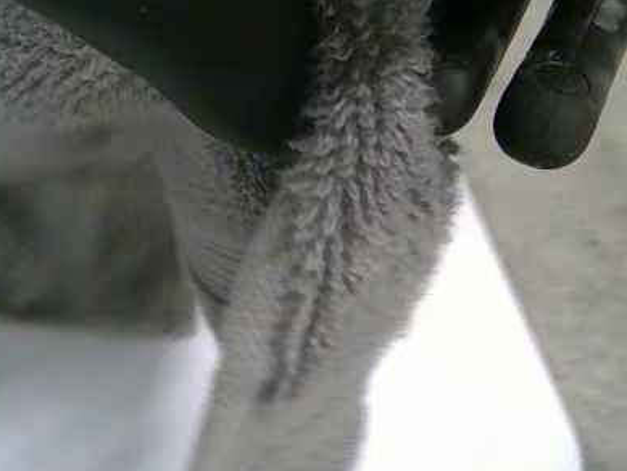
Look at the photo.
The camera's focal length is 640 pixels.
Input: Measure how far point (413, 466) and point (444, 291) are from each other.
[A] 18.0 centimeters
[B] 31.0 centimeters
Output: A
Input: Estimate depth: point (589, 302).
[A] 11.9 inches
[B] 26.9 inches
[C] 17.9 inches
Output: B
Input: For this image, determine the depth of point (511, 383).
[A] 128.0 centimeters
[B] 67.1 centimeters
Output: B
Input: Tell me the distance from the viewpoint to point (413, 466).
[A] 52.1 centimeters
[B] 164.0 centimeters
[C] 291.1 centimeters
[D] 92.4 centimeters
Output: A
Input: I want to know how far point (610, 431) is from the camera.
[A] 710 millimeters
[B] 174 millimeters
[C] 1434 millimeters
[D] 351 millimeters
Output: A
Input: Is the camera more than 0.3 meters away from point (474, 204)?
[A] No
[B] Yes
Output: B
